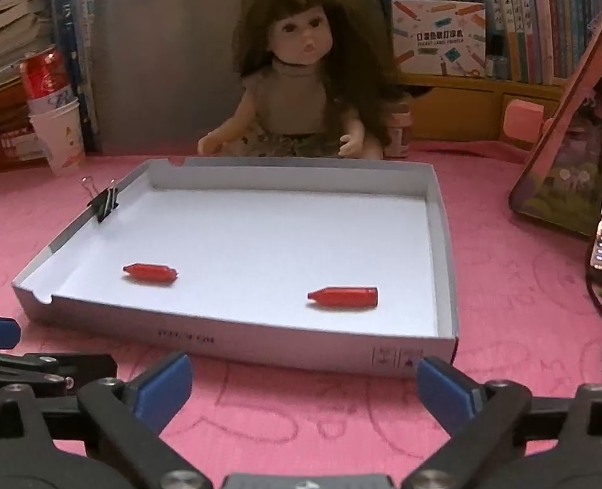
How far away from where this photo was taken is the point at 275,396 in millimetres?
226

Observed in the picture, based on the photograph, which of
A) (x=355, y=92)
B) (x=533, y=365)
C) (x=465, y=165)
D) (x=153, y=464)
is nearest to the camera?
(x=153, y=464)

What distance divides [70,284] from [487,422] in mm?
330

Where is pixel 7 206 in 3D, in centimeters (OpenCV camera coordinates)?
(-39.3, -5.4, 47.4)

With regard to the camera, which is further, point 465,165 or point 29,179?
point 29,179

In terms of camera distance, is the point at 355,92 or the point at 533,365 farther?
the point at 355,92

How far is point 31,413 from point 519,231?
1.247 feet

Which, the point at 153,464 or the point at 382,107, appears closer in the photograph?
the point at 153,464

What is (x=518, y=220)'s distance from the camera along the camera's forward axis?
0.366 metres

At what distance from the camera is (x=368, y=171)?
404 mm

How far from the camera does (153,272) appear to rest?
311 mm

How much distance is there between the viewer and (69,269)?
32.1cm

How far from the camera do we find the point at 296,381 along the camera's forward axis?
234 mm

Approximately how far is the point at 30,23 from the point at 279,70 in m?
0.398

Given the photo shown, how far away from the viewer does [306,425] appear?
20.9 cm

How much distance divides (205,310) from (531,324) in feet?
0.736

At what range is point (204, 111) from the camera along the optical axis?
546 mm

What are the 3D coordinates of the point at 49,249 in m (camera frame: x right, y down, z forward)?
(-0.205, 0.003, 0.306)

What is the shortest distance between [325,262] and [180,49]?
383mm

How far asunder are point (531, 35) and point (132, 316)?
54.0 cm

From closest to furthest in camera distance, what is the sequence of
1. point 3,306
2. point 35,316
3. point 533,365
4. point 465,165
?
point 533,365 → point 35,316 → point 3,306 → point 465,165

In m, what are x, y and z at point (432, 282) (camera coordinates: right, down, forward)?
(0.095, 0.027, 0.298)

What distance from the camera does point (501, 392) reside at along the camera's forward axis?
8.4 cm
